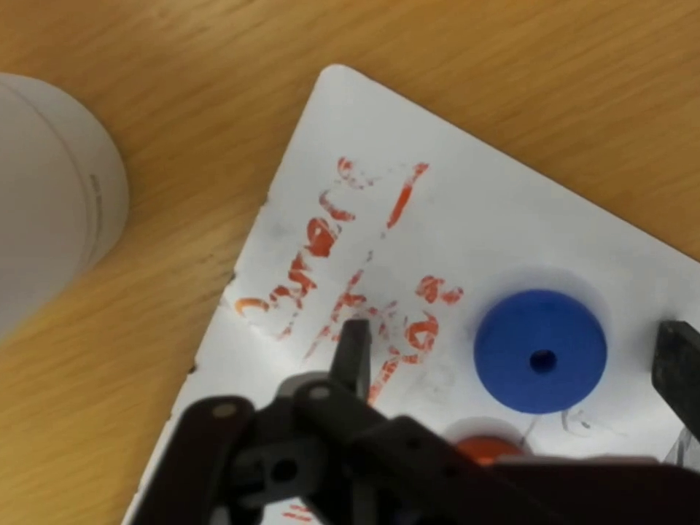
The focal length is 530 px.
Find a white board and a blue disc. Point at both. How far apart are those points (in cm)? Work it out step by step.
White board: at (413, 227), depth ≈ 15.3 cm
Blue disc: at (539, 352), depth ≈ 16.0 cm
Offset across the image ≈ 5.3 cm
Depth offset = 16.0 - 15.3 = 0.7 cm
Total distance = sqrt(offset across the image^2 + depth offset^2) = sqrt(5.3^2 + 0.7^2) = 5.3 cm
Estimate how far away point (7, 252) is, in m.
0.107
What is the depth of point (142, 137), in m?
0.156
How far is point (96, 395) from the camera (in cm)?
18.6
